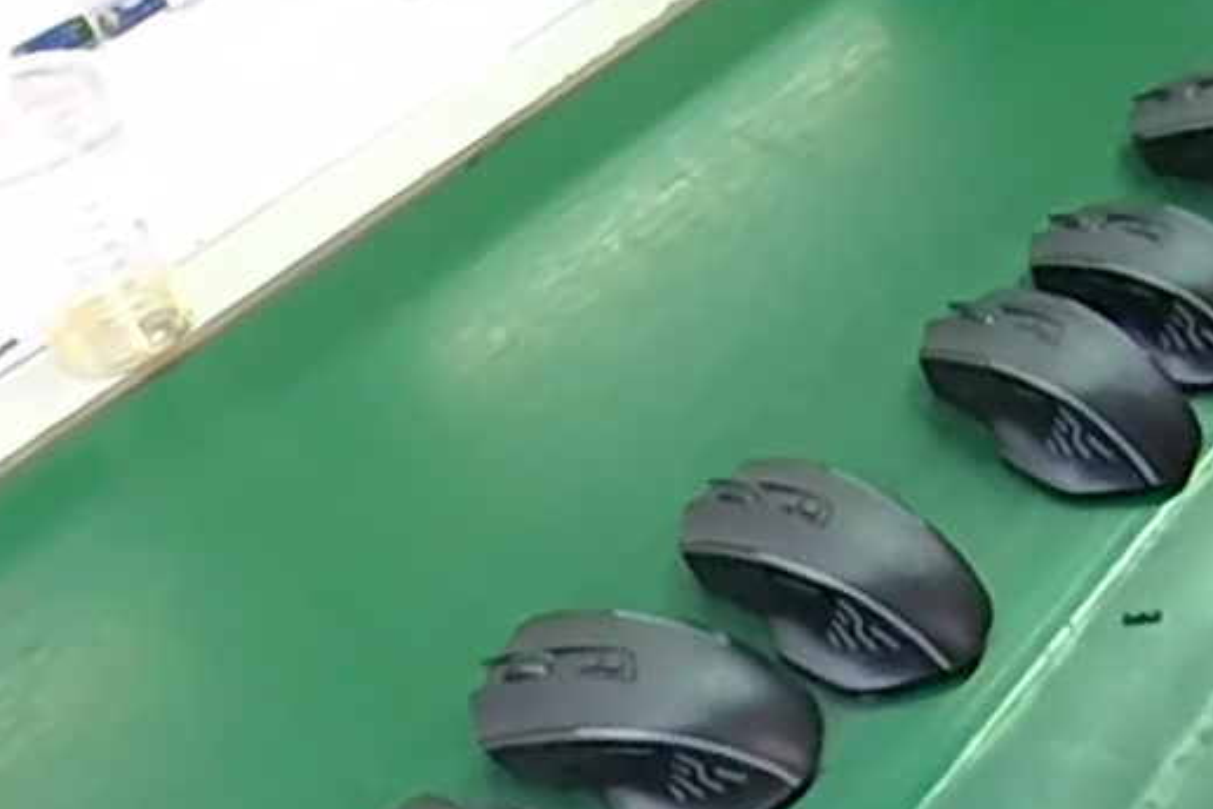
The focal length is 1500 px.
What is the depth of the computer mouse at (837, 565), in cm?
54.9
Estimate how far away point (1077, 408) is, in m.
0.588
